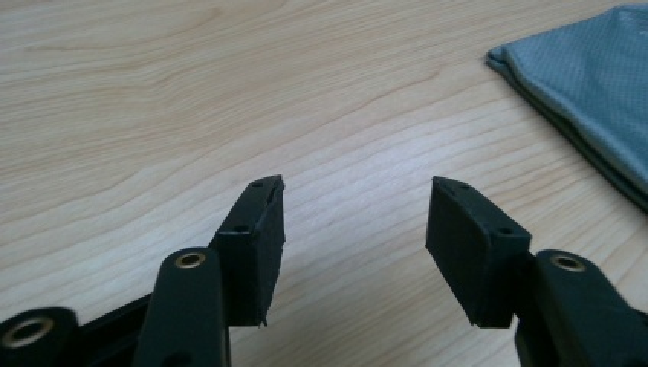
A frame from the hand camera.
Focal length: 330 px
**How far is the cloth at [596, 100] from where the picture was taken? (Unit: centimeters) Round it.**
17

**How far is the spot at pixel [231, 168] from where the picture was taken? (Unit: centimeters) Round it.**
14

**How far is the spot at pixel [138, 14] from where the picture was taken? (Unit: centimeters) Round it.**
19

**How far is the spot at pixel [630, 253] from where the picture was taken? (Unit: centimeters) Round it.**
13

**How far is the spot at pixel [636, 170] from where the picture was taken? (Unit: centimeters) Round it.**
15

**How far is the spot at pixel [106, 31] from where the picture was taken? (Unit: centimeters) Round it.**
18

